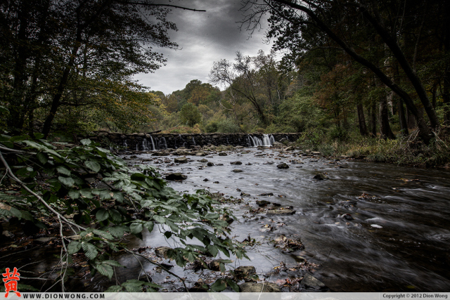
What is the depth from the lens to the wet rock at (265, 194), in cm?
435.0
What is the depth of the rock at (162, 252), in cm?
202.0
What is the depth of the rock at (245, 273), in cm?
169.4
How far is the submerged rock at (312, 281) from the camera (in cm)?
161.3
